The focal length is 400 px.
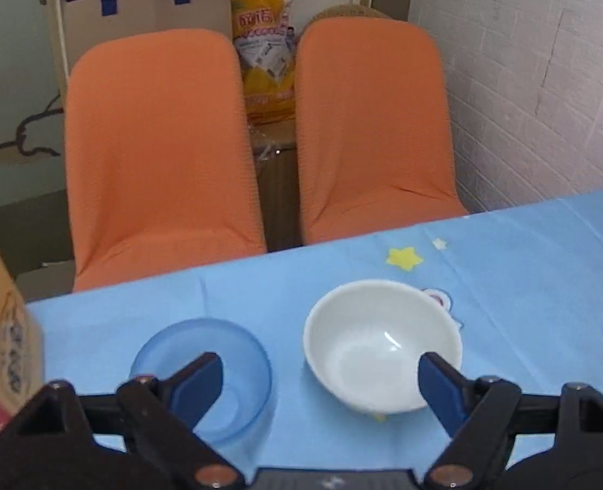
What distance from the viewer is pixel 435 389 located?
120 mm

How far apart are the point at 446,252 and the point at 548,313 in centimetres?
13.2

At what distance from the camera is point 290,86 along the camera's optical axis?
1098 millimetres

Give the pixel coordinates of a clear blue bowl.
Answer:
[237, 372]

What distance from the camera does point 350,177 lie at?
87.1cm

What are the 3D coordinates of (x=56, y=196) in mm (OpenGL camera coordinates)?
(-896, 183, -1254)

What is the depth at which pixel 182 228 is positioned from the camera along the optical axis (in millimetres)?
789

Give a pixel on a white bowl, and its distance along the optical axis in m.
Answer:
[380, 342], 0.323 m

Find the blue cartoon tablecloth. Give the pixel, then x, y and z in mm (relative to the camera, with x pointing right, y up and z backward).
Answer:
(528, 274), at (253, -32, -396)

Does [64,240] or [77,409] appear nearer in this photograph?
[77,409]

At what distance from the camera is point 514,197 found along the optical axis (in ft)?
2.905

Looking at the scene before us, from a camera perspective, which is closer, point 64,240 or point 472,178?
point 472,178

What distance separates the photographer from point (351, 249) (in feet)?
1.374

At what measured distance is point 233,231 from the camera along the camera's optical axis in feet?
2.576

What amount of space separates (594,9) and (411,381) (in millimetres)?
778

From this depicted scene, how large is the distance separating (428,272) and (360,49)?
1.891 ft

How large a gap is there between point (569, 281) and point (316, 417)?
331 mm

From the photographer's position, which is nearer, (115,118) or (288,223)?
(115,118)

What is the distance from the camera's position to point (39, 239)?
1333 millimetres

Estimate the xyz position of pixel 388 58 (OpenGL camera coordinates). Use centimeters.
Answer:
(18.3, 40.8, -79.1)
